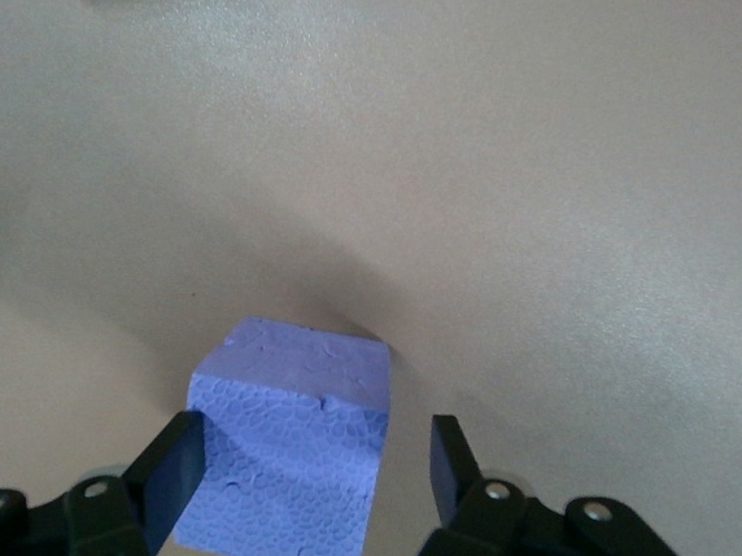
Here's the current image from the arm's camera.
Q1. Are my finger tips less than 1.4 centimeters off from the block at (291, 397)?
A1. no

